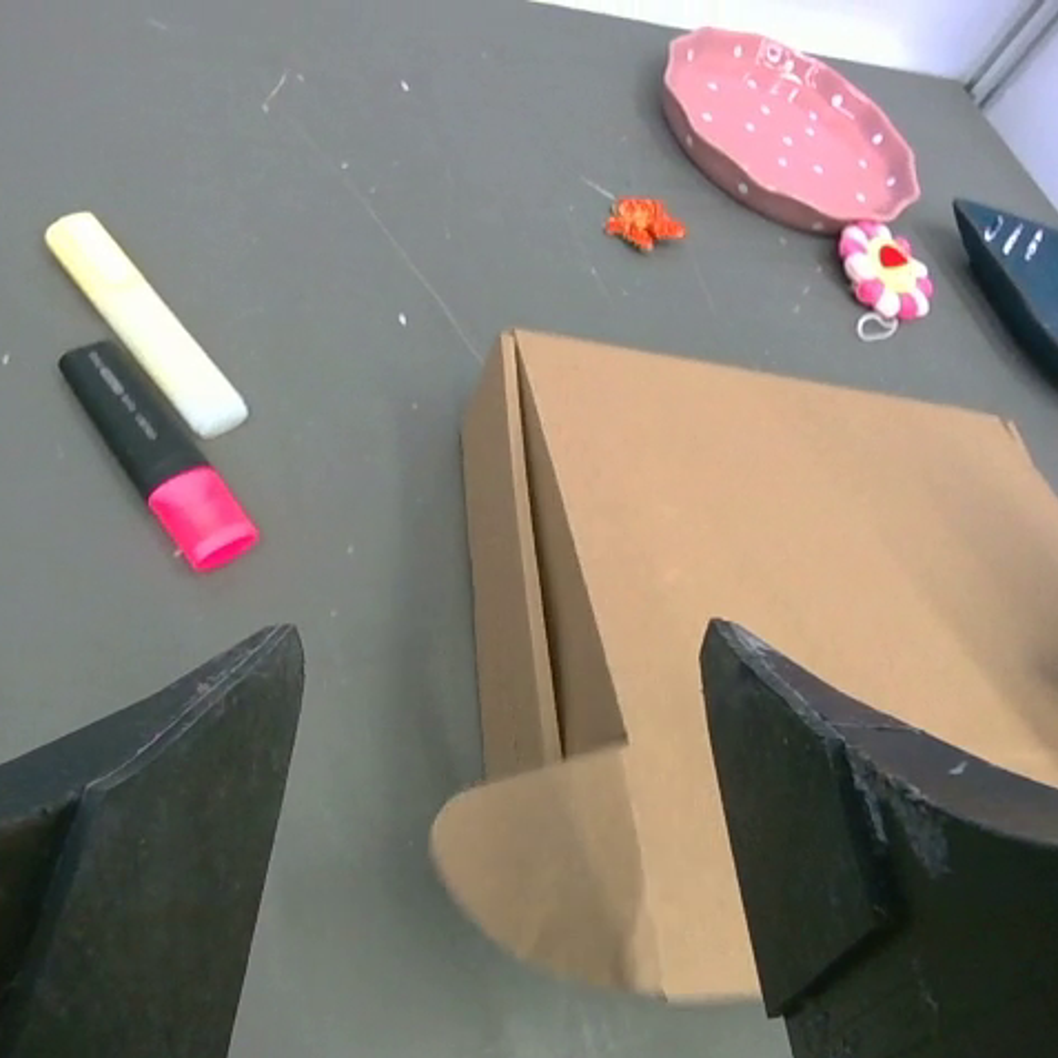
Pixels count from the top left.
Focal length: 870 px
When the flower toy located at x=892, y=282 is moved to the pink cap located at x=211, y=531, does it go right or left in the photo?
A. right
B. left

B

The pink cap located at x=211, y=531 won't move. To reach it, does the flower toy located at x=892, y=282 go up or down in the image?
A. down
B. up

A

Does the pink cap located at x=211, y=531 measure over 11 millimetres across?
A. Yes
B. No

A

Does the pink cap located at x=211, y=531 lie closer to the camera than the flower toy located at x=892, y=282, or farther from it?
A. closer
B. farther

A

